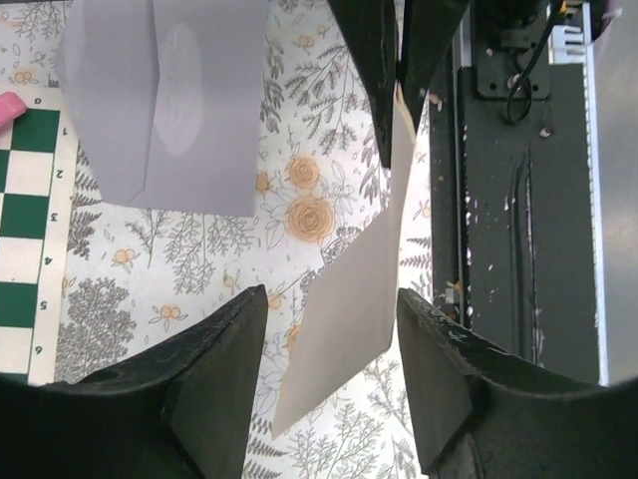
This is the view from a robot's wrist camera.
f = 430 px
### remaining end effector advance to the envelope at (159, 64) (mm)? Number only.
247

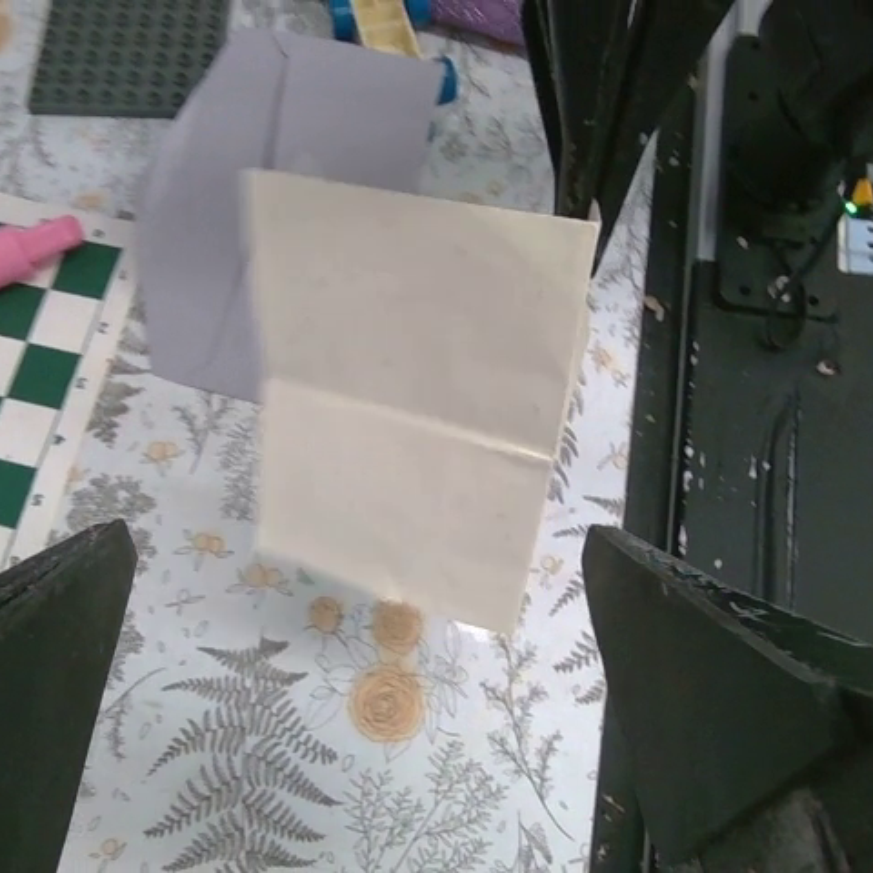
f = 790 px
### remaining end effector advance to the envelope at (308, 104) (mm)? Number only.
370

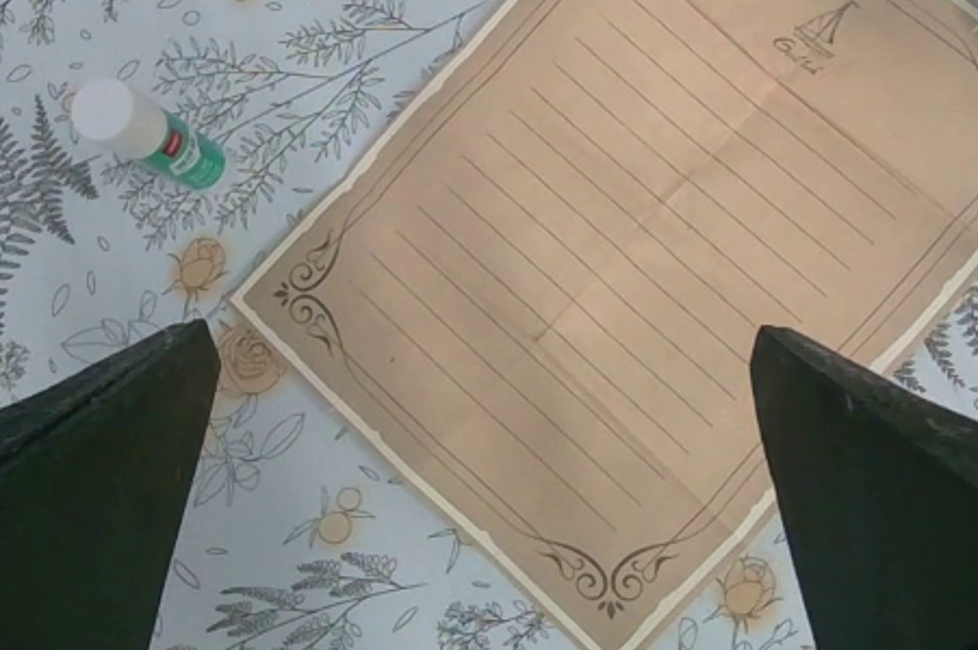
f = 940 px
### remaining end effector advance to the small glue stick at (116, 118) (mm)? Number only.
115

